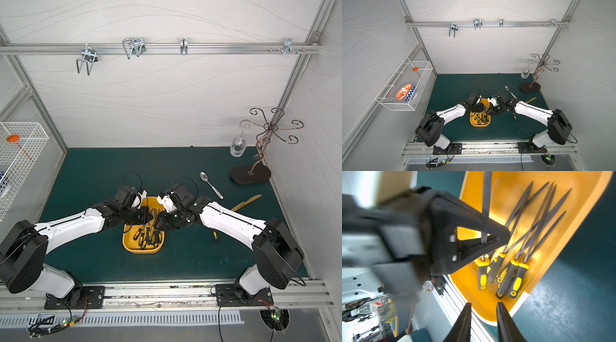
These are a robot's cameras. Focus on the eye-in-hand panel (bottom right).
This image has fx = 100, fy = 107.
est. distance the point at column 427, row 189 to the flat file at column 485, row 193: 5.7cm.
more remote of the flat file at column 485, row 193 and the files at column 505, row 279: The files.
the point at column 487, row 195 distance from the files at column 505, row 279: 14.0cm.
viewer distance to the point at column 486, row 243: 10.5cm.
